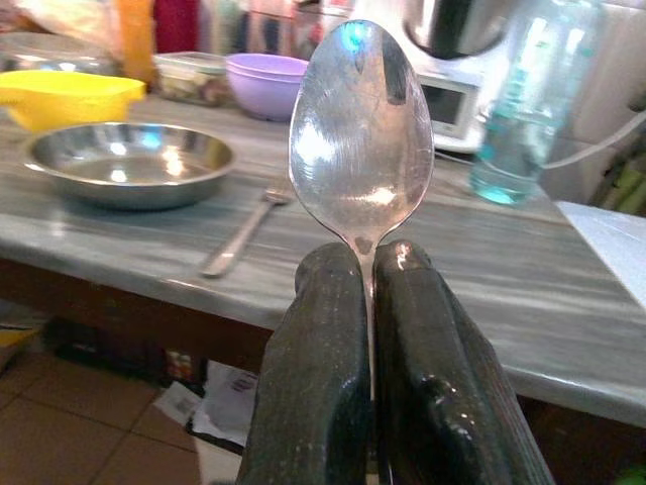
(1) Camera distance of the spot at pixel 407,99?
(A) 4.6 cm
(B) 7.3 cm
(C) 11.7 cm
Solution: (C) 11.7 cm
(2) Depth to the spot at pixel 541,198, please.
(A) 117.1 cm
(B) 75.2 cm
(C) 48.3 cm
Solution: (C) 48.3 cm
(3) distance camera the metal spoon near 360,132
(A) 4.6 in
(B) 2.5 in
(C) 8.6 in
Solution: (A) 4.6 in
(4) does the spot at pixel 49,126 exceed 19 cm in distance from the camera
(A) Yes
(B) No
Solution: (A) Yes
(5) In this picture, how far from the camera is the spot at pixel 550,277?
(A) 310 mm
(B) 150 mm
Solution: (A) 310 mm
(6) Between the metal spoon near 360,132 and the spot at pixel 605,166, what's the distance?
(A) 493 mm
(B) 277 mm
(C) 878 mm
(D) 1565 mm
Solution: (C) 878 mm
